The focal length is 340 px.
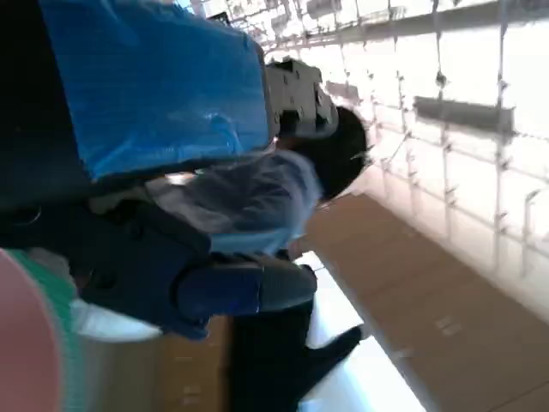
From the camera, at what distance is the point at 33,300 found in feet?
0.987

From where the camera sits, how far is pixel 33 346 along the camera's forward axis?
0.968ft

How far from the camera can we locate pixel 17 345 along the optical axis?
0.291 metres

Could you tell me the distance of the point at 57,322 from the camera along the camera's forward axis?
0.465 metres

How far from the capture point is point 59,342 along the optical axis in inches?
12.11

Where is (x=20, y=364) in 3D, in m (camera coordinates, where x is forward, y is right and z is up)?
(0.286, -0.218, -0.134)

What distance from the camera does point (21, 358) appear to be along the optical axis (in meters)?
0.289

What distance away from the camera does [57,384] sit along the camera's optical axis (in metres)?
0.287

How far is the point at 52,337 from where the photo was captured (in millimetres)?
303

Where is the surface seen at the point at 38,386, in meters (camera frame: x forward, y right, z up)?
(0.282, -0.199, -0.151)

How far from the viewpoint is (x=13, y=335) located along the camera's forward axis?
11.46 inches
